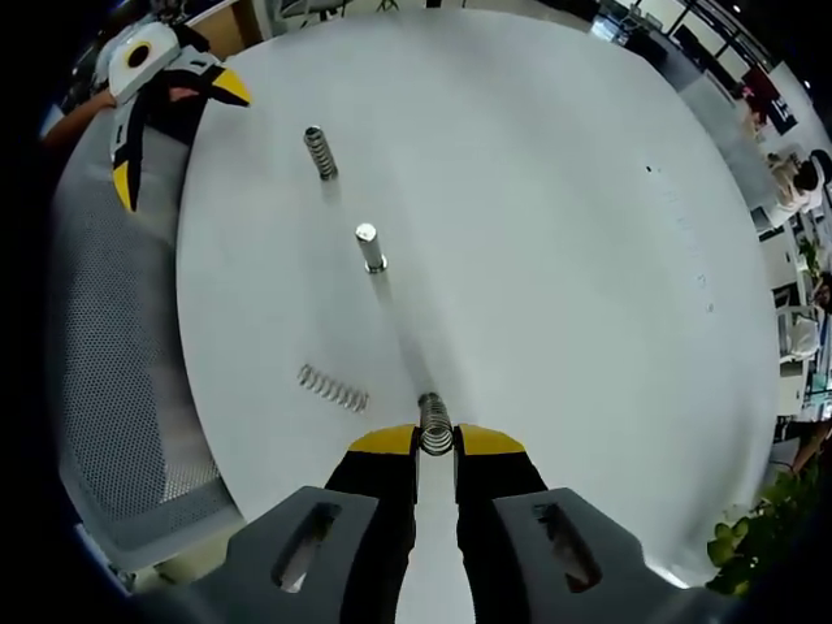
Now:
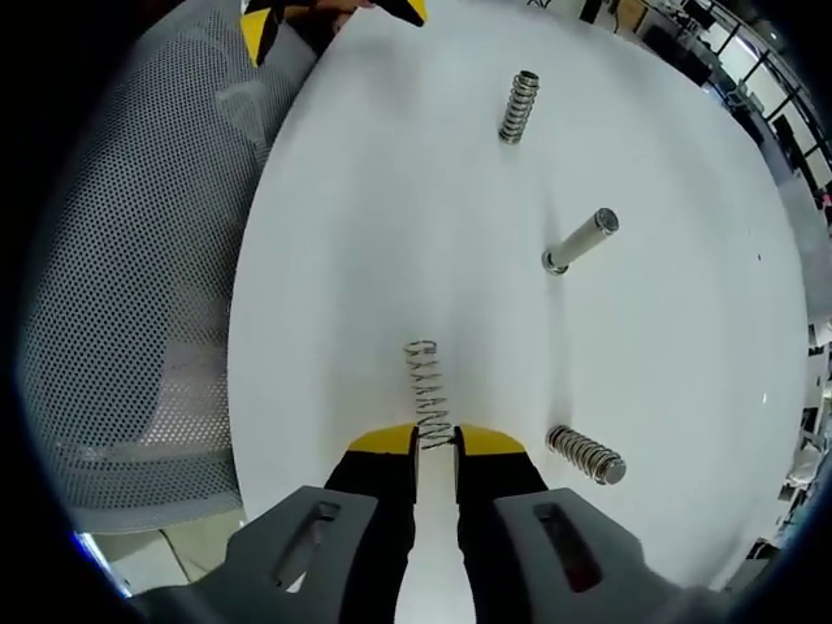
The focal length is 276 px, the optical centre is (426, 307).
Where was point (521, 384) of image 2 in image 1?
[377, 365]
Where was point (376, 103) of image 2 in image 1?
[236, 181]
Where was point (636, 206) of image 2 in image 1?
[462, 182]
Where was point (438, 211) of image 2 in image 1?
[289, 258]
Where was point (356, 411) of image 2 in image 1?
[277, 415]
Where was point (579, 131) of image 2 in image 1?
[399, 136]
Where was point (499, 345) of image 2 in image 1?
[351, 341]
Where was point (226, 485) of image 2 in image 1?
[223, 503]
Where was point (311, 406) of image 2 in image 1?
[250, 421]
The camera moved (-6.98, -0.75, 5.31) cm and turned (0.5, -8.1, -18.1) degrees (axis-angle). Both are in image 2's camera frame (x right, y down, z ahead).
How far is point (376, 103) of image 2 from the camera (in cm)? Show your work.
In image 1: (236, 181)
Lens distortion: too large to triangulate
Depth by eye: about 17.4 cm
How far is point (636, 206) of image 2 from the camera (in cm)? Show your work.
In image 1: (462, 182)
Lens distortion: too large to triangulate
Depth by eye: about 15.7 cm
